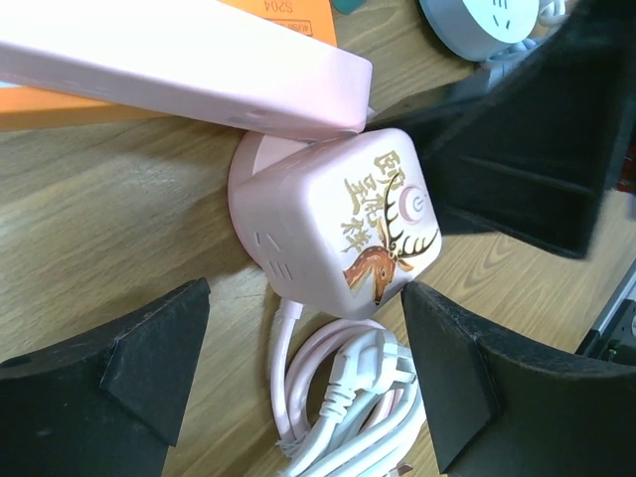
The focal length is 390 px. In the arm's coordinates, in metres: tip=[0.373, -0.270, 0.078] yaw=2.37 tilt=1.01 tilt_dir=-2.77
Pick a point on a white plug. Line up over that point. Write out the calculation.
White plug: at (478, 29)
Spot straight below the gripper: (305, 286)
Error right in the picture ≈ 0.149 m
Error up in the picture ≈ 0.155 m
Picture right, in the arm's axes = (cos(yaw), sin(yaw)) = (cos(2.37), sin(2.37)) = (-0.717, 0.697)
Picture up, in the arm's axes = (-sin(yaw), cos(yaw)) = (-0.697, -0.717)
Move = error right · picture right + error up · picture up = 0.149 · (-0.717, 0.697) + 0.155 · (-0.697, -0.717) = (-0.215, -0.007) m
Goal = tip + move = (0.373, -0.270) + (-0.215, -0.007) = (0.158, -0.277) m
Length of the move = √((-0.215)² + (-0.007)²) = 0.215 m
Lined up before the move (within 0.02 m)? 0.215 ≥ 0.02, so no
